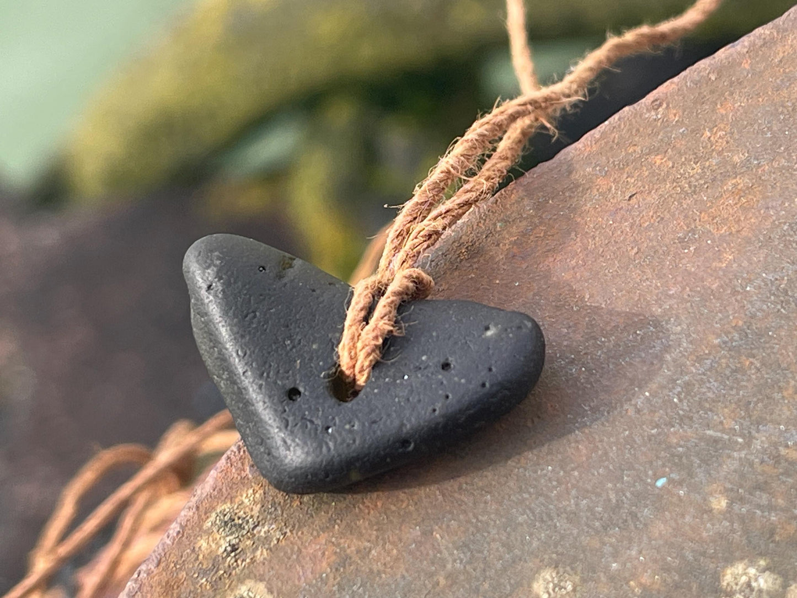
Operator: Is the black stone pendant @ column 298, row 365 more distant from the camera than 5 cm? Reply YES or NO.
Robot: YES.
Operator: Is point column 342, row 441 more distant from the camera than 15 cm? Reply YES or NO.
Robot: NO.
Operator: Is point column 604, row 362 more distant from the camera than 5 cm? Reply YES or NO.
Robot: YES.
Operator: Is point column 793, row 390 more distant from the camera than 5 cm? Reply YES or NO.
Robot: YES.
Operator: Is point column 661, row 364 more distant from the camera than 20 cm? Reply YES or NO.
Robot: NO.
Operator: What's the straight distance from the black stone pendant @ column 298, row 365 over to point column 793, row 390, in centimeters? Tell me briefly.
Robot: Straight-line distance, the black stone pendant @ column 298, row 365 to point column 793, row 390: 4.7 cm.
